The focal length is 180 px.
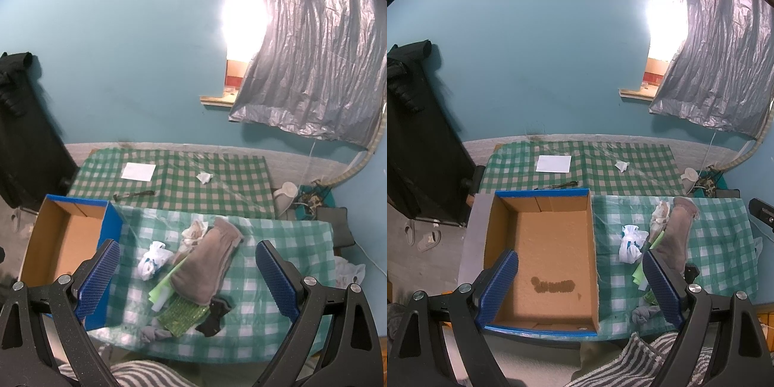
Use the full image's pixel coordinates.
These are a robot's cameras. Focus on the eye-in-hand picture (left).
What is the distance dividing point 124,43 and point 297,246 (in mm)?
978

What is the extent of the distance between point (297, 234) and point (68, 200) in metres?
0.645

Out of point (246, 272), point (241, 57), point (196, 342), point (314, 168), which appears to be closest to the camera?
point (196, 342)

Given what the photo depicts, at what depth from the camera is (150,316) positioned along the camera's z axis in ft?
1.152

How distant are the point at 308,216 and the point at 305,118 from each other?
2.405ft

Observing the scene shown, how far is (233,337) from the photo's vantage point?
1.056ft

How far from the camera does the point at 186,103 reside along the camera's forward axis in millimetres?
814

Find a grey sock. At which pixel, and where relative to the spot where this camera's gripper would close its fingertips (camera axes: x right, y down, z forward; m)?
(153, 333), offset (-0.080, 0.269, 0.177)

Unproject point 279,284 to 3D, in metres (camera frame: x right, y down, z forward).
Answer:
(0.045, 0.047, 0.079)

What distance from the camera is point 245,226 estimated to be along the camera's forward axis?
481 mm

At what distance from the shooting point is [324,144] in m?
0.895

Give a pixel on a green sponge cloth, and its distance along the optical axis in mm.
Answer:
[183, 315], 346 mm

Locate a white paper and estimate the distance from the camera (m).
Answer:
(139, 172), 1.009 m

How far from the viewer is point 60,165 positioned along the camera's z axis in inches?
43.00

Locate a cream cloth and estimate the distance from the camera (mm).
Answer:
(195, 231), 425 mm

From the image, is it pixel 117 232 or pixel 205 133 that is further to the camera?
pixel 205 133

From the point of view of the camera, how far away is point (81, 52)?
1.782ft

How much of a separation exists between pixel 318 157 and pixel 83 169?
5.014 feet

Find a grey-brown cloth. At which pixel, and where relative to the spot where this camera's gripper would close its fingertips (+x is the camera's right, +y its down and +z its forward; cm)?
[210,262], offset (4.0, 11.4, 25.1)

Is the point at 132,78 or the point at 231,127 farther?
the point at 231,127

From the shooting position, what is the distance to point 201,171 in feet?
3.290

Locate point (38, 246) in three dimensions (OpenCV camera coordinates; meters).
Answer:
(-0.421, 0.146, 0.354)

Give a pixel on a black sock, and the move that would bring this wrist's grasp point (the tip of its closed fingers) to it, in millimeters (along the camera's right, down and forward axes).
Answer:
(214, 317), offset (51, 229, 197)
